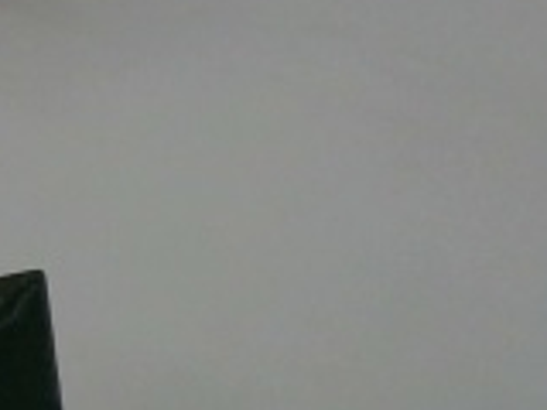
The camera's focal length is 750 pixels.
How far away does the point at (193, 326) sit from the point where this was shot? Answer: 210 mm.
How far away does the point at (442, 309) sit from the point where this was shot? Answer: 205 mm.
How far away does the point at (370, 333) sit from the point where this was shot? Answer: 202 mm.
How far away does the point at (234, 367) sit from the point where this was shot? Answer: 198 mm.
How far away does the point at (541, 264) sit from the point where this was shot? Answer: 213 mm.
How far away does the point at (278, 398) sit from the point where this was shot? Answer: 190 mm.
